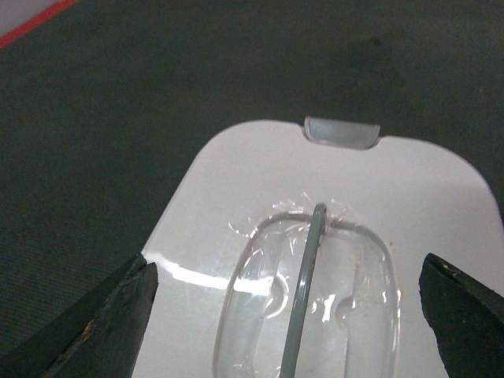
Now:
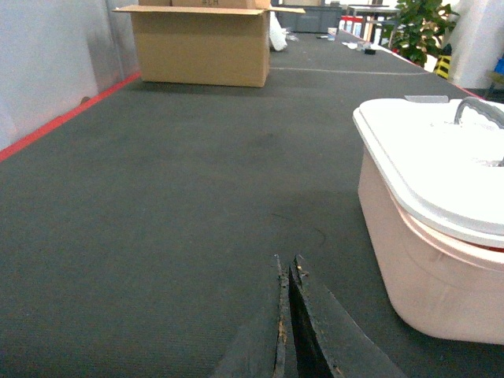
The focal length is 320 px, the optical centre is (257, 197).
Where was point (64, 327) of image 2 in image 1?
out of view
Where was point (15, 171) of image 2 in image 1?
out of view
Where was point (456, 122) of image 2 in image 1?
out of view
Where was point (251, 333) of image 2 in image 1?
on the gripper
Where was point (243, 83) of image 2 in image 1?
out of view
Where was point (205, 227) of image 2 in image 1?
hidden
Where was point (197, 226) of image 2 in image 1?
hidden
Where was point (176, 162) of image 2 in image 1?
[198, 95]
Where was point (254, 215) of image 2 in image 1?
hidden
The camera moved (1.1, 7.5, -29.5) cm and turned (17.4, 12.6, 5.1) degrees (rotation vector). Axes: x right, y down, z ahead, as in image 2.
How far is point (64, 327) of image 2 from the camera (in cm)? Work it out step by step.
Match in image 1: out of view, so can't triangulate
Depth by eye ≈ 33.9 cm
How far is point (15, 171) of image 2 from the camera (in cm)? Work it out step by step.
Match in image 1: out of view, so can't triangulate
Depth by eye ≈ 61.3 cm
